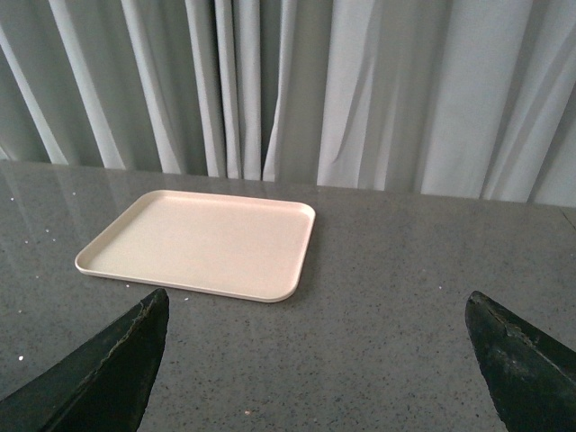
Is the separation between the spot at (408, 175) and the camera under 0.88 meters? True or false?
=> true
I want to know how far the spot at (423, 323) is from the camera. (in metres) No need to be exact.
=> 0.40 meters
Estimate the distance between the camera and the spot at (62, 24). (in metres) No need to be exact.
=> 0.60 meters
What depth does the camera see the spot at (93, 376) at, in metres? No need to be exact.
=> 0.07 meters
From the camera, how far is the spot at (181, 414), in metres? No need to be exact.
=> 0.31 meters
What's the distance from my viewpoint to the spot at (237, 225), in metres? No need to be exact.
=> 0.57 meters
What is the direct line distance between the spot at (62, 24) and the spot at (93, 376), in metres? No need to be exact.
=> 0.74 meters
